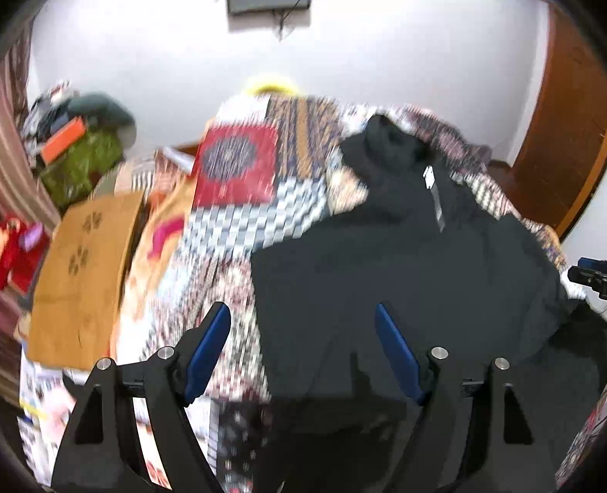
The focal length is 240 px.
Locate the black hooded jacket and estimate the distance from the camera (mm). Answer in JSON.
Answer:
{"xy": [410, 265], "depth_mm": 266}

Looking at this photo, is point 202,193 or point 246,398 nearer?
point 246,398

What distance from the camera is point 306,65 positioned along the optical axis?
0.964 meters

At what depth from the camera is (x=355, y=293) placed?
0.798ft

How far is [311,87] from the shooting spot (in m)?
1.070

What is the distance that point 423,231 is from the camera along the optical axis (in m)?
0.291

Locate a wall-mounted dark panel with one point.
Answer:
(270, 4)

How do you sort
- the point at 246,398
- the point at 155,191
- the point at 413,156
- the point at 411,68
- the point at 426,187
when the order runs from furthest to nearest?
the point at 411,68 → the point at 155,191 → the point at 413,156 → the point at 426,187 → the point at 246,398

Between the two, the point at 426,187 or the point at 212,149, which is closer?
the point at 426,187

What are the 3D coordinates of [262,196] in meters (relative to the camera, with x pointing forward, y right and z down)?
(0.379, -0.067, -0.083)

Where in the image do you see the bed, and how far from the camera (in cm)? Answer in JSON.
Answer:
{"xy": [232, 238], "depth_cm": 35.0}

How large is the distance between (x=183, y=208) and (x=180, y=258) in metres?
0.157

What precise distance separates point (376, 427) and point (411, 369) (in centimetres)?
14.7

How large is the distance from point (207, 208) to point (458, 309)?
410mm

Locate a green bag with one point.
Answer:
[83,161]

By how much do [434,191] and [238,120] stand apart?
409mm

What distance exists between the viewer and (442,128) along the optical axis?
555 millimetres

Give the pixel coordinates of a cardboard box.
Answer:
(83,281)

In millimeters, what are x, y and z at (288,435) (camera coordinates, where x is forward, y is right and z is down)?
(157, -12, 164)

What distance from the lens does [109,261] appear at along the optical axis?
0.388 m

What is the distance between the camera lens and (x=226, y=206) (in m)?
0.381

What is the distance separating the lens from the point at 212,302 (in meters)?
0.254
